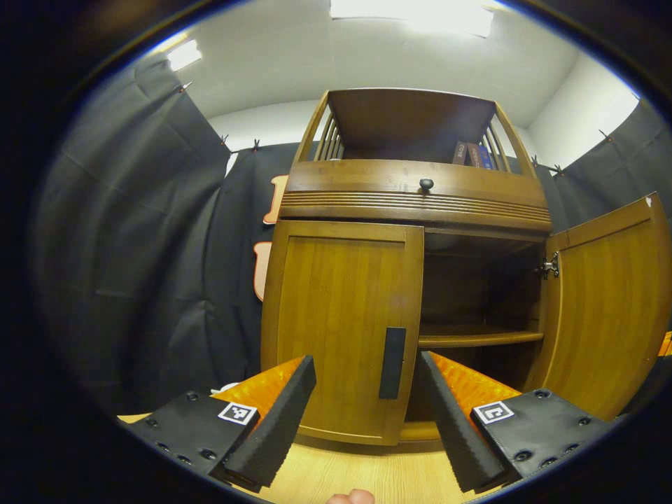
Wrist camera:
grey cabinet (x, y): Not in view
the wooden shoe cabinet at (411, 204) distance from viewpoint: 394 millimetres
